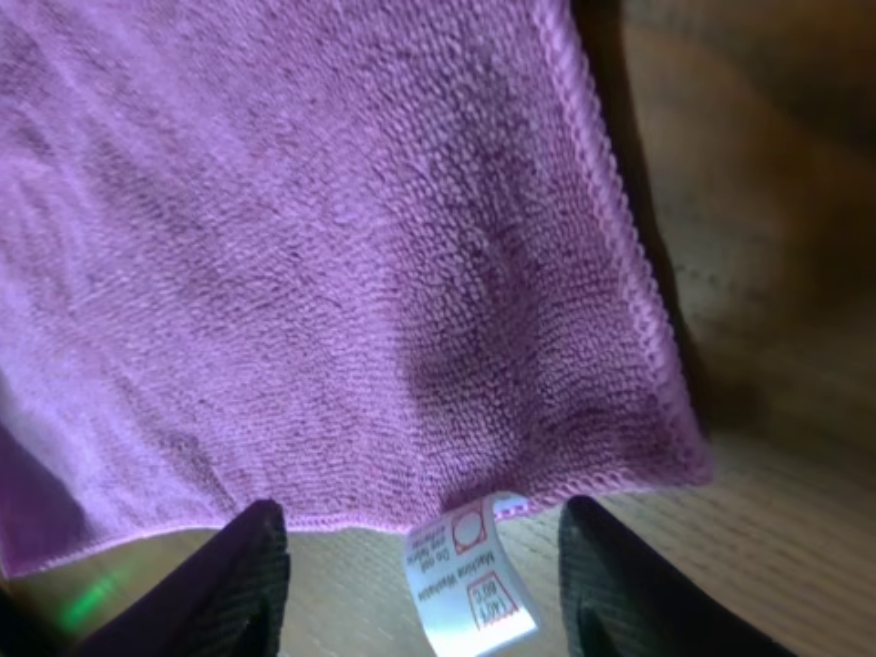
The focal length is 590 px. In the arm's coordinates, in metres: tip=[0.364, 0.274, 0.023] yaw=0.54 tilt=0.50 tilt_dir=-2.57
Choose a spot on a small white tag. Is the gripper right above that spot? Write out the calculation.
Small white tag: at (471, 599)
Going straight down, the gripper lands at: (434, 516)
Offset right in the image ~ 0.011 m
Offset up in the image ~ -0.005 m
Image right, in the arm's axes = (cos(yaw), sin(yaw)) = (cos(0.54), sin(0.54)) = (0.858, 0.514)
Image up, in the arm's axes = (-sin(yaw), cos(yaw)) = (-0.514, 0.858)
Move = offset right * image right + offset up * image up = 0.011 * (0.858, 0.514) + (-0.005) * (-0.514, 0.858) = (0.012, 0.001) m
New position = tip + move = (0.364, 0.274) + (0.012, 0.001) = (0.376, 0.275) m
Distance to move = sqrt(0.012**2 + 0.001**2) = 0.012 m
Lined up (within 0.02 m)? 0.012 < 0.02, so yes
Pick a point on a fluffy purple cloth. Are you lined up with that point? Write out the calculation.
Fluffy purple cloth: at (236, 238)
Going straight down, the gripper lands at: (434, 516)
Offset right in the image ~ -0.061 m
Offset up in the image ~ 0.033 m
Image right, in the arm's axes = (cos(yaw), sin(yaw)) = (cos(0.54), sin(0.54)) = (0.858, 0.514)
Image up, in the arm's axes = (-sin(yaw), cos(yaw)) = (-0.514, 0.858)
Move = offset right * image right + offset up * image up = -0.061 * (0.858, 0.514) + 0.033 * (-0.514, 0.858) = (-0.069, -0.003) m
New position = tip + move = (0.364, 0.274) + (-0.069, -0.003) = (0.295, 0.271) m
Distance to move = sqrt((-0.069)**2 + (-0.003)**2) = 0.069 m
Lined up (within 0.02 m)? 0.069 >= 0.02, so no
